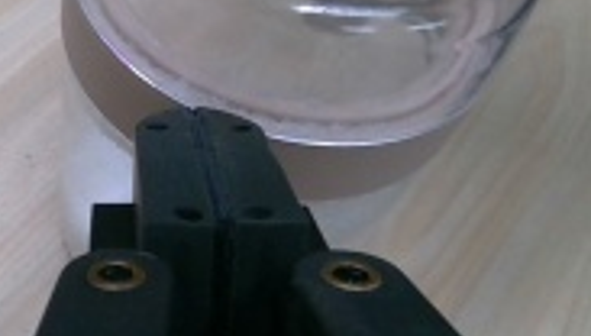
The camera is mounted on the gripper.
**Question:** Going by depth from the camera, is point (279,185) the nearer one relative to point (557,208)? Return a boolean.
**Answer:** True

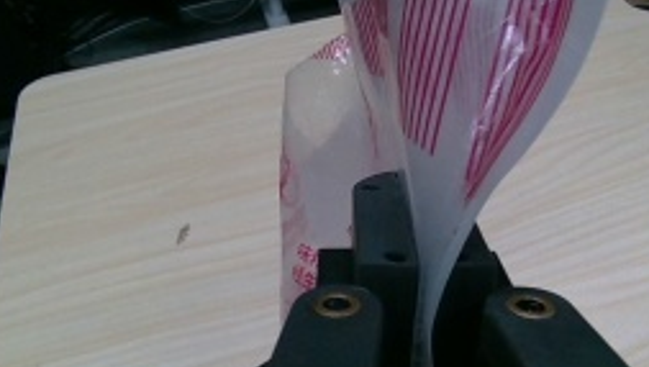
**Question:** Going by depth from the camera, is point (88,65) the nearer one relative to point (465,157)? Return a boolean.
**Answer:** False

